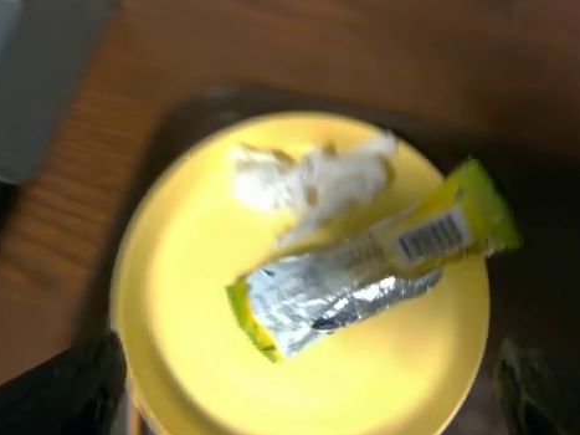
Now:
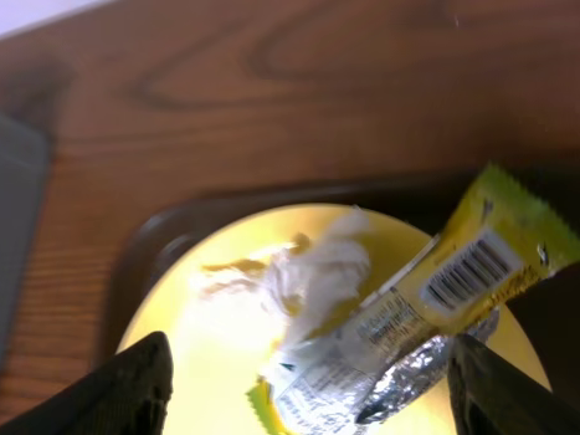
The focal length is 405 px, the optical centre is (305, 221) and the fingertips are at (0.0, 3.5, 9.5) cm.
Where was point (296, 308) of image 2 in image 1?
[314, 200]
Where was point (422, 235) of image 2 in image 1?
[436, 175]
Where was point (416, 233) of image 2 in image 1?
[431, 172]
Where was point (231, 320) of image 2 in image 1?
[255, 193]
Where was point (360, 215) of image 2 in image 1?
[391, 140]
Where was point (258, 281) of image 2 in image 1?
[288, 168]
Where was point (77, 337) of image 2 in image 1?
[109, 172]
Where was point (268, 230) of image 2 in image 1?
[308, 130]
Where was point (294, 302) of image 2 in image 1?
[314, 195]
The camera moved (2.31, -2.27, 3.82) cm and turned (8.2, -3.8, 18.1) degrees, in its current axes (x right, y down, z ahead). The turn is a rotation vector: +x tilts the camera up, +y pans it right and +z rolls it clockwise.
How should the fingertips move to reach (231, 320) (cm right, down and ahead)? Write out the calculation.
In image 1: (255, 193)
Lens distortion: small
With the camera's turn undone = (255, 193) rotated by (-8.2, 3.8, -18.1) degrees = (284, 263)
Parallax in y = 263 - 320 = -57 px
Pixels from centre = 263 - 221 = 42 px
Depth = (focal length · move down - pixels from centre · move ahead) / parallax = (405 · (-2.27) - 42 · 3.82) / (-57) = (-919.35 - 160.44) / (-57) = -1079.79 / (-57) = 18.9 cm
Right of the camera = (x - centre x) · depth / focal length = (231 - 305) · 18.9 / 405 = -3.5 cm
Down from the camera = (y - centre y) · depth / focal length = (320 - 221) · 18.9 / 405 = 4.6 cm
From the fingertips = (right, down, depth) - fingertips = (-3.5, 4.6, 18.9) - (0.0, 3.5, 9.5) = (-3.5, 1.1, 9.4) cm
Between the fingers? no
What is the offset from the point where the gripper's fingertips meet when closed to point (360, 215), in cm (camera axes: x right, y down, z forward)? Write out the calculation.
In image 1: (391, 140)
Lens distortion: small
With the camera's turn undone = (391, 140) rotated by (-8.2, 3.8, -18.1) degrees = (396, 171)
Parallax in y = 171 - 215 = -44 px
Pixels from centre = 171 - 221 = -50 px
Depth = (focal length · move down - pixels from centre · move ahead) / parallax = (405 · (-2.27) - (-50) · 3.82) / (-44) = (-919.35 - (-191)) / (-44) = -728.35 / (-44) = 16.6 cm
Right of the camera = (x - centre x) · depth / focal length = (360 - 305) · 16.6 / 405 = 2.3 cm
Down from the camera = (y - centre y) · depth / focal length = (215 - 221) · 16.6 / 405 = -0.2 cm
From the fingertips = (right, down, depth) - fingertips = (2.3, -0.2, 16.6) - (0.0, 3.5, 9.5) = (2.3, -3.7, 7.1) cm
Between the fingers? no
